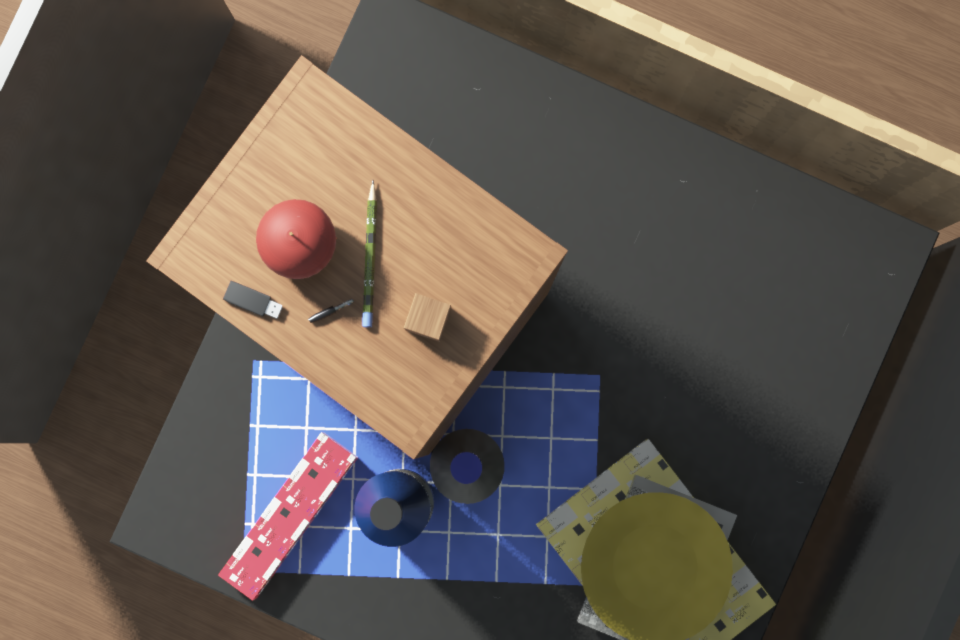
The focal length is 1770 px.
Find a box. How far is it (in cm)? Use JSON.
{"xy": [288, 516], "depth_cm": 193.5}
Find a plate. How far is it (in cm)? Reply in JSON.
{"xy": [656, 567], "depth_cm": 191.8}
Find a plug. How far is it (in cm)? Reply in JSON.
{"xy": [329, 311], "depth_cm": 152.2}
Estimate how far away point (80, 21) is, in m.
2.03
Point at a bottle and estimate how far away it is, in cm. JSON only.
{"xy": [394, 507], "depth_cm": 167.3}
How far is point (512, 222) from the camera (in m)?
1.53
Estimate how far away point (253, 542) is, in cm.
193.3
